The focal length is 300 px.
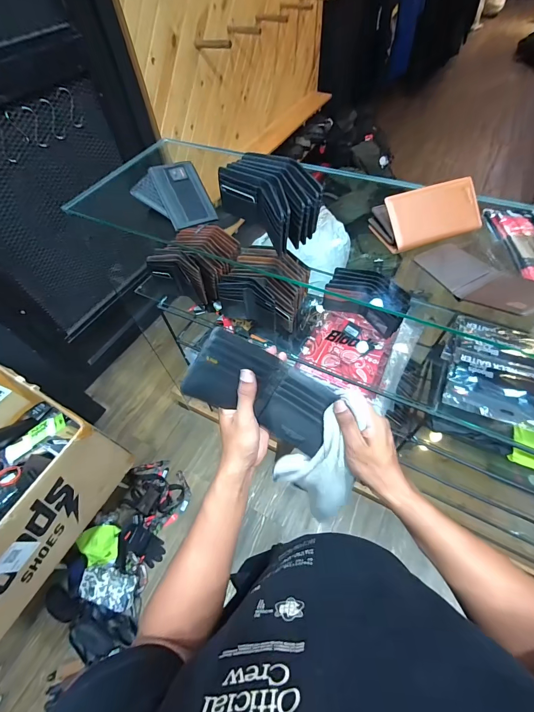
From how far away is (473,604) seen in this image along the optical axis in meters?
0.34

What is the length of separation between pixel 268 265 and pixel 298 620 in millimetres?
761

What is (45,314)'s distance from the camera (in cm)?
133.8

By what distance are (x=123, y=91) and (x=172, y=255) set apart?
0.98m

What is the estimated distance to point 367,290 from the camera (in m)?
0.81

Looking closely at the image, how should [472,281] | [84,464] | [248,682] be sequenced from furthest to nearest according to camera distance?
[84,464]
[472,281]
[248,682]

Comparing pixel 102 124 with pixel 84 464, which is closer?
pixel 84 464

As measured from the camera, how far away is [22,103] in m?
1.02

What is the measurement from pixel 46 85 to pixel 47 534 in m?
1.45

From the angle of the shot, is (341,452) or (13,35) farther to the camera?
(13,35)

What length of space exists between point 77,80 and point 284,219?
1202mm

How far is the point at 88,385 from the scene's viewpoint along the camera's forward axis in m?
1.70

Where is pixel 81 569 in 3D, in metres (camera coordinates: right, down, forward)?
(-0.764, 0.883, 1.256)

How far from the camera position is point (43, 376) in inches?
47.57

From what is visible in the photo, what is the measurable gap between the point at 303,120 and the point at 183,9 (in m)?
1.23

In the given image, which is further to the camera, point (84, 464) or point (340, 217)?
point (340, 217)

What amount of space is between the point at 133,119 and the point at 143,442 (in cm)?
150.1

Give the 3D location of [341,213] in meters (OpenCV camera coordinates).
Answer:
(0.514, -0.985, 2.103)

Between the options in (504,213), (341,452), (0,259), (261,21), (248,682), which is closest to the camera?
(248,682)

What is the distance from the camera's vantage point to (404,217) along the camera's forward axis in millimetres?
553

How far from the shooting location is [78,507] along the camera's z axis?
0.91m

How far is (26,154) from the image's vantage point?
1092mm

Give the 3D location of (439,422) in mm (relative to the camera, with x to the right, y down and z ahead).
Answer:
(437, 167, 769)
